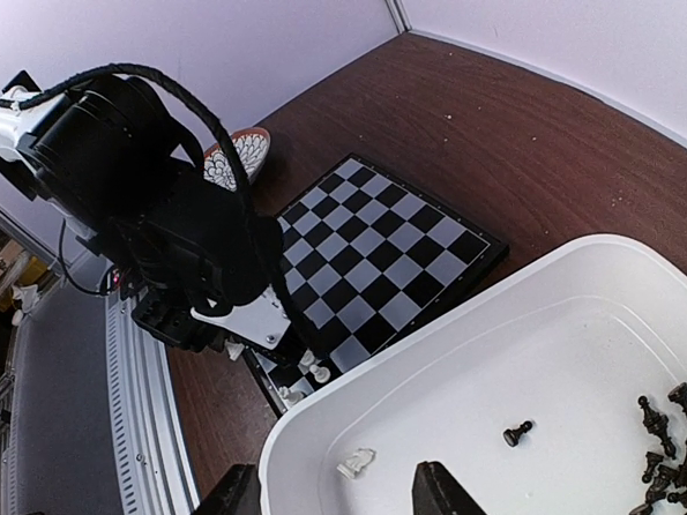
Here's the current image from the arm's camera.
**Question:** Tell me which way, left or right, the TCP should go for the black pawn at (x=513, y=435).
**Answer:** Right.

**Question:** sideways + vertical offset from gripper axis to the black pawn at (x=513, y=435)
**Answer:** Right 140 millimeters and down 134 millimeters.

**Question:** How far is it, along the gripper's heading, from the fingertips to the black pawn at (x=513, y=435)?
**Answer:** 130 millimeters.

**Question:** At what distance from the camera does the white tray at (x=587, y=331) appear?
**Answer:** 288 millimeters.

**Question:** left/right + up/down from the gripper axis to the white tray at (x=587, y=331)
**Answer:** Right 221 millimeters and down 74 millimeters.

